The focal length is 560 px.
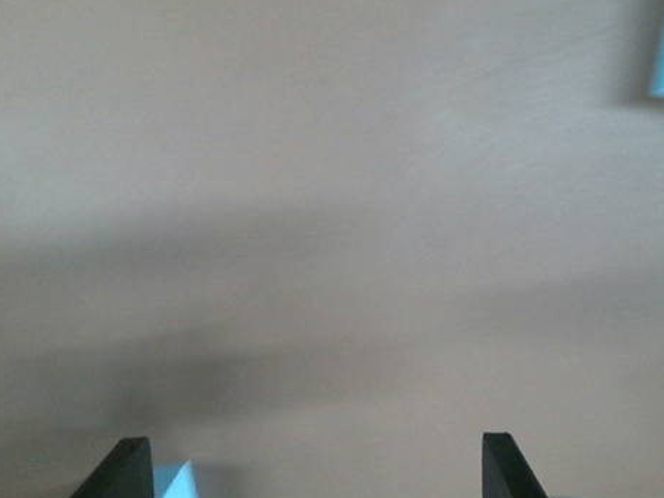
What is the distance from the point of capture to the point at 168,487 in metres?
0.300

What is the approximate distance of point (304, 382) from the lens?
0.320 metres

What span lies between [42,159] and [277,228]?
0.135 m

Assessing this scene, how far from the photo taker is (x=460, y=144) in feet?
0.982

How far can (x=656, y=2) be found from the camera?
286 millimetres

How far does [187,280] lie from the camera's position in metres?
0.317

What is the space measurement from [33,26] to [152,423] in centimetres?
22.9

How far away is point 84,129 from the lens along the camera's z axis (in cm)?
30.9

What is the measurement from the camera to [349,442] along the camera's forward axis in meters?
0.324

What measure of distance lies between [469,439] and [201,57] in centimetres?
26.0

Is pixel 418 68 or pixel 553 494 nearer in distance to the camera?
pixel 418 68

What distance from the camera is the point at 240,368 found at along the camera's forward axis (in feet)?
1.054

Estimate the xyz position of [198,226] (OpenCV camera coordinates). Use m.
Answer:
(-0.073, -0.013, 0.312)

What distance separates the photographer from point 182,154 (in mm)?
308

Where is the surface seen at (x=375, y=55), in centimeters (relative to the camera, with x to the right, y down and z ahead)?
(2.3, -10.3, 29.6)

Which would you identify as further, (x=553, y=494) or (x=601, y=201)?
(x=553, y=494)

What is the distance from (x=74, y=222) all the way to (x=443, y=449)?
0.804 ft

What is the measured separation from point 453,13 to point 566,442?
24.7cm

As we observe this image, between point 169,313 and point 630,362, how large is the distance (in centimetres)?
26.1

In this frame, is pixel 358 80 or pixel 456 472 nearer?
pixel 358 80

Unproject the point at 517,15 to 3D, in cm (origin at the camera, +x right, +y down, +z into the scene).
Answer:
(9.8, -12.4, 29.0)
